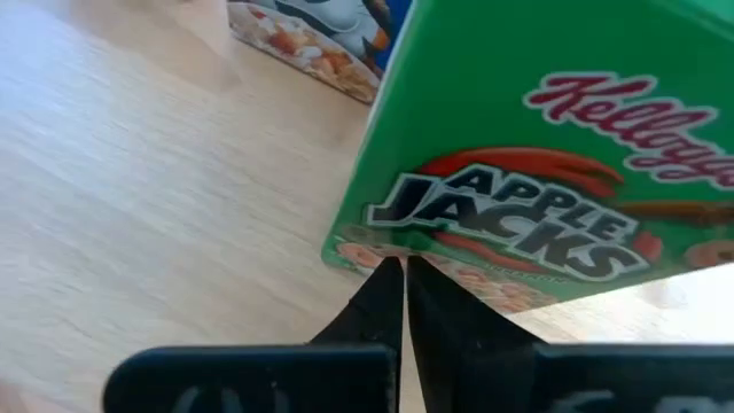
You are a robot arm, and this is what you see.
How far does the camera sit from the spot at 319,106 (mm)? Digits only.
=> 165
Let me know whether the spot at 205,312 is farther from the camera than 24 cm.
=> Nope.
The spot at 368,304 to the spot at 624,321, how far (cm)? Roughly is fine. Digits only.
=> 15
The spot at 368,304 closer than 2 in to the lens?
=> Nope.
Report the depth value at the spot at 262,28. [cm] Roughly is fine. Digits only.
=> 15
